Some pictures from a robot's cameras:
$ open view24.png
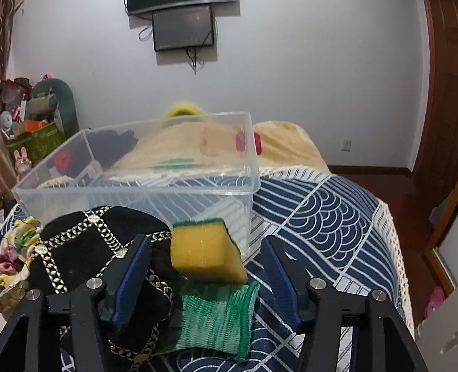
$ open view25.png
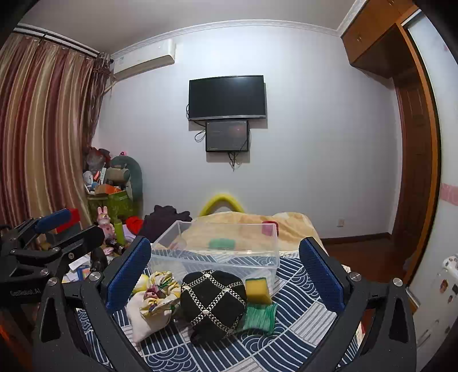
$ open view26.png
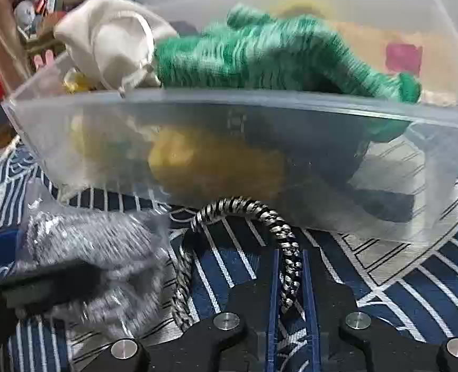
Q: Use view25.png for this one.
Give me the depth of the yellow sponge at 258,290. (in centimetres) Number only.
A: 22.6
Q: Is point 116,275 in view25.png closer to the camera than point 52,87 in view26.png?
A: yes
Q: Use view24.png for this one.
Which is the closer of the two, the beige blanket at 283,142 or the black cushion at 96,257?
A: black cushion
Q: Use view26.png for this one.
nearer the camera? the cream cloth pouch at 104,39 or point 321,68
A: point 321,68
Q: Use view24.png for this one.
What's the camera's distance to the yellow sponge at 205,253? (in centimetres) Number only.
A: 11.8
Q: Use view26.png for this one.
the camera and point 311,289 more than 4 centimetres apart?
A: yes
